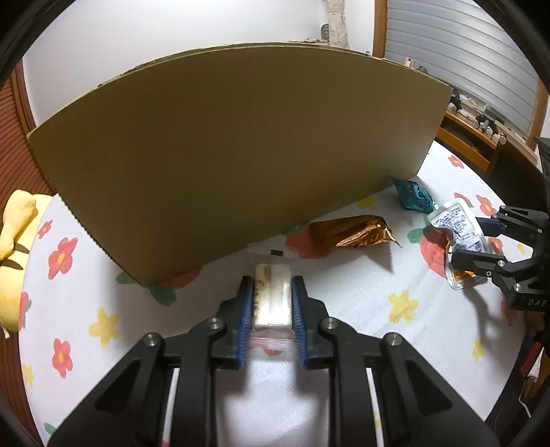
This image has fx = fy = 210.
Query: Judge whether the surface at (420, 342) lies more than 6.5 cm away from the camera. Return JSON.
Result: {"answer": true}
Query: How far apart, point to point, are the surface at (227, 273) and the surface at (420, 265) (centimeters)? Return JSON.
Result: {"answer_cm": 14.5}
Query: What is the range offset of the surface at (420, 265) behind the surface at (165, 126) (centimeters)? Return JSON.
Result: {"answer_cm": 7.2}
Query: Which is nearer in depth, the surface at (266, 304) or the surface at (227, 273)? Return JSON.
Result: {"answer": "surface at (266, 304)"}
Query: Range to the surface at (277, 219) (centimeters)? Return JSON.
Result: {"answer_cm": 14.1}
Query: If I'm looking through this camera, how far away is the surface at (151, 198) (centimeters)? Return JSON.
Result: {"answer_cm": 8.1}
Query: For the log: distance between the surface at (266, 304) and the surface at (420, 342) (centimeters)? Return JSON.
Result: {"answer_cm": 10.5}
